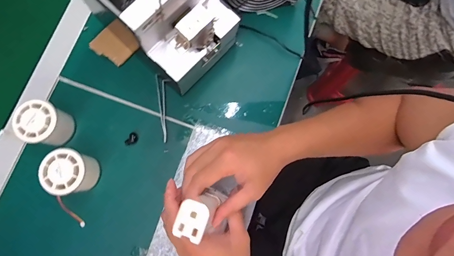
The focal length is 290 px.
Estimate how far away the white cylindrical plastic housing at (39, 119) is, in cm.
42.0
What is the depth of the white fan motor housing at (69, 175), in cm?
41.1
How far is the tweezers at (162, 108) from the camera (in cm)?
45.2
